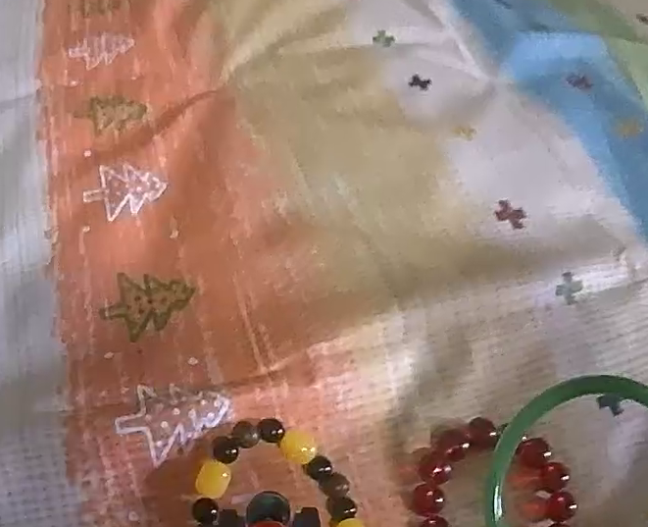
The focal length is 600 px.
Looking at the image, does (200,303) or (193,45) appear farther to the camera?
(193,45)

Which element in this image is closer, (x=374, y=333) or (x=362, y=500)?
(x=362, y=500)

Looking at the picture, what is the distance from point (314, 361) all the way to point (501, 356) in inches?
3.36

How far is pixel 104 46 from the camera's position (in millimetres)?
369

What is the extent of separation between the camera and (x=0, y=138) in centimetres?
31.0

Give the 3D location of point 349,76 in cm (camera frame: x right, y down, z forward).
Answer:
(1.8, -11.9, 37.0)

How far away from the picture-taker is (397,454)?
0.229 metres

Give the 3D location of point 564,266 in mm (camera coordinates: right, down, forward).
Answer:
(117, -2, 279)

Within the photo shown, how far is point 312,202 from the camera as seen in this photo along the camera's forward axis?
0.299 metres

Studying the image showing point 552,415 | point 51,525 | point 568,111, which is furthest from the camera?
point 568,111

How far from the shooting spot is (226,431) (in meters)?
0.219

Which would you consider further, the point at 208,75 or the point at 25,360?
the point at 208,75

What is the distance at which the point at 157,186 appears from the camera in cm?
29.8

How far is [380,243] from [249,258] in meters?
0.061

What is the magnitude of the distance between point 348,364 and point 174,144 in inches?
6.32

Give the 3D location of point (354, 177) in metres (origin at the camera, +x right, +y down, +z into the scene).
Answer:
(0.016, -0.045, 0.313)

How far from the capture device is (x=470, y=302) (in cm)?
26.1

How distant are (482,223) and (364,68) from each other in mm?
139

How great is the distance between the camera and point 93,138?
1.035ft

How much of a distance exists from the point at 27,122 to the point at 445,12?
31.4 cm

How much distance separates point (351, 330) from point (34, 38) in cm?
31.3

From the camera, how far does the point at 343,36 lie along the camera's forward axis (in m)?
0.398

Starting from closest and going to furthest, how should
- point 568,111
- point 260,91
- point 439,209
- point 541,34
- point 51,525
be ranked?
point 51,525
point 439,209
point 260,91
point 568,111
point 541,34
